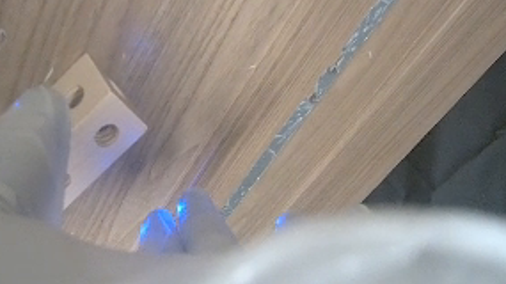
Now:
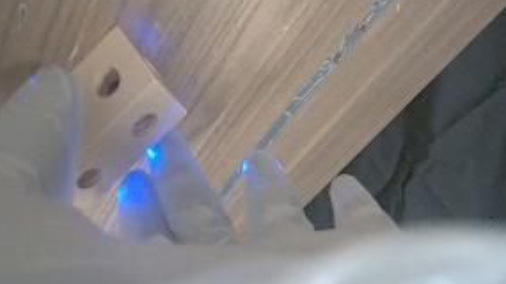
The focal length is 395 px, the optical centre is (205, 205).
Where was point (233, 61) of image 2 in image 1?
[204, 93]
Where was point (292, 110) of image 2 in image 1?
[275, 148]
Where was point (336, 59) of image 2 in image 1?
[313, 100]
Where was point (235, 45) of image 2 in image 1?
[204, 78]
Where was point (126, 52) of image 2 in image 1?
[95, 76]
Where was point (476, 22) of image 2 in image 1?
[465, 74]
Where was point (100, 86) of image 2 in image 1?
[69, 101]
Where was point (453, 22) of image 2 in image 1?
[438, 72]
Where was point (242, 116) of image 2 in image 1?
[222, 148]
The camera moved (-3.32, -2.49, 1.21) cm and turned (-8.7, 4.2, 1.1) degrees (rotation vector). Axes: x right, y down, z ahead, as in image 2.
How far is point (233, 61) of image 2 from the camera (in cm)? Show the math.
Match in image 1: (204, 93)
Lens distortion: small, but non-square pixels can throw off triangulation
Estimated depth ≈ 20.7 cm
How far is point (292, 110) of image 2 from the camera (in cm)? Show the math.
Match in image 1: (275, 148)
Lens distortion: small, but non-square pixels can throw off triangulation
Estimated depth ≈ 29.8 cm
